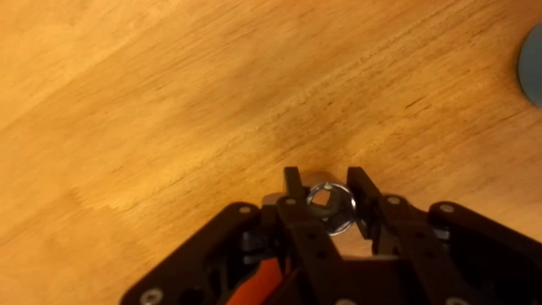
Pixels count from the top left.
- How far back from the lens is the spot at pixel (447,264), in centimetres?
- 8.4 centimetres
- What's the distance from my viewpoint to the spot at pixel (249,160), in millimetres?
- 193 millimetres
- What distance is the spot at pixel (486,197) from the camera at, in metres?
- 0.183 metres
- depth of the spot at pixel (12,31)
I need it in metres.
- 0.193 metres
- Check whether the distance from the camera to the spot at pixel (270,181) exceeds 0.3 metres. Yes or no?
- no
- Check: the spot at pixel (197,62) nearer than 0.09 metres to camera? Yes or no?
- no
